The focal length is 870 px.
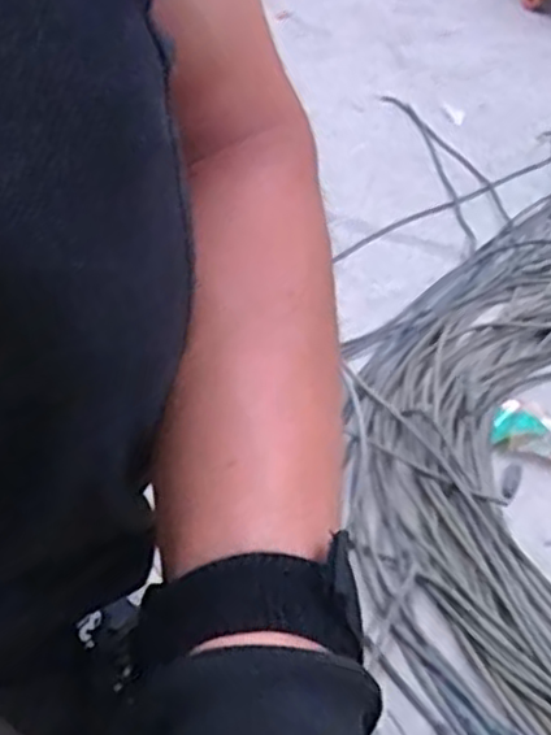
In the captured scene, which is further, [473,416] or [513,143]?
[513,143]

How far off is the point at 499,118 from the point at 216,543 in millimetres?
866

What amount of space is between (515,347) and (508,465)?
0.127m

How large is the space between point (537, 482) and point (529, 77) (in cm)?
65.6

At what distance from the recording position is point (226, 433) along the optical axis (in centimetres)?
25.0

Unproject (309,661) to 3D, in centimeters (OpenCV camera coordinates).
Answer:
(0.9, 7.2, 21.8)

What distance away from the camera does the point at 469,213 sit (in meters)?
0.852

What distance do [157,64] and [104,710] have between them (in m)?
0.332

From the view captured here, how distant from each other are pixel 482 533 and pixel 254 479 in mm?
369

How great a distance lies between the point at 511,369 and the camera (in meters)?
0.702

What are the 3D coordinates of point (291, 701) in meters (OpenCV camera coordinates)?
(0.004, 0.079, 0.210)

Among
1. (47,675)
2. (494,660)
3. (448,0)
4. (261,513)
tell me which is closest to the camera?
(261,513)

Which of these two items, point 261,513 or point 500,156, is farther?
point 500,156

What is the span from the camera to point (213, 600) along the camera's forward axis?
0.747 feet

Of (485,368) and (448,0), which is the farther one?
(448,0)

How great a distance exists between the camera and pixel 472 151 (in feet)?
3.029

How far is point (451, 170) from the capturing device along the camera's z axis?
35.82 inches

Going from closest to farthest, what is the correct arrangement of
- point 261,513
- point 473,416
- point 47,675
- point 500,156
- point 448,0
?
1. point 261,513
2. point 47,675
3. point 473,416
4. point 500,156
5. point 448,0

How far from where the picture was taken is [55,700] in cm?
42.9

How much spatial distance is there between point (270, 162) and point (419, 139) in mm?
717

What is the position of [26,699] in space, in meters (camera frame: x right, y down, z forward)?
(-0.119, 0.159, 0.435)

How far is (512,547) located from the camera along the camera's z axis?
570 millimetres

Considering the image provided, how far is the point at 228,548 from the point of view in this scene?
0.770ft
